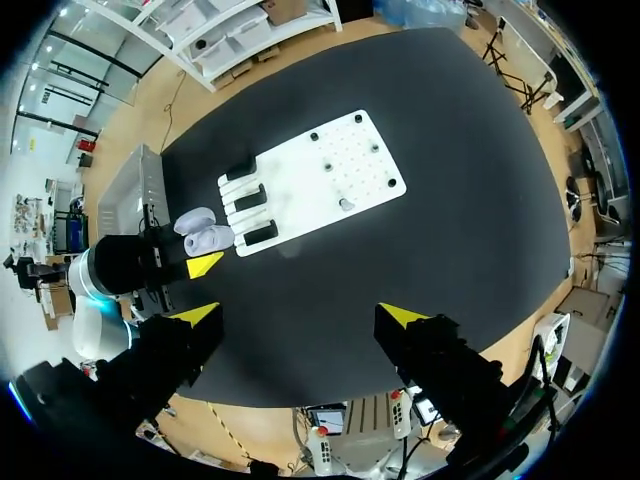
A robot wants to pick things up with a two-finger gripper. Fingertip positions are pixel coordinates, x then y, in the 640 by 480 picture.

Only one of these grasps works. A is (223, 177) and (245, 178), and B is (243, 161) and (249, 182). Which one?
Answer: B

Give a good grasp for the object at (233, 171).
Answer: [[229, 184], [265, 161]]

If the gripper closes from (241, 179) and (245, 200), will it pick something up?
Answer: No

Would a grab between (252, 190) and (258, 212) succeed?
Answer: Yes

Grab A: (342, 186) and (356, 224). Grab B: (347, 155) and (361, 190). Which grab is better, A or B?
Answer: A

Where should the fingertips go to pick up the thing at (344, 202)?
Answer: [[340, 217], [353, 197]]

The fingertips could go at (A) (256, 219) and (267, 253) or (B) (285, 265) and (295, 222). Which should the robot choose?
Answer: A

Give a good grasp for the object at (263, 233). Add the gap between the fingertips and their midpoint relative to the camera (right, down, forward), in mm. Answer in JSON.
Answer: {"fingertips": [[263, 222], [271, 246]], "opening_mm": 42, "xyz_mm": [-64, 2, 339]}

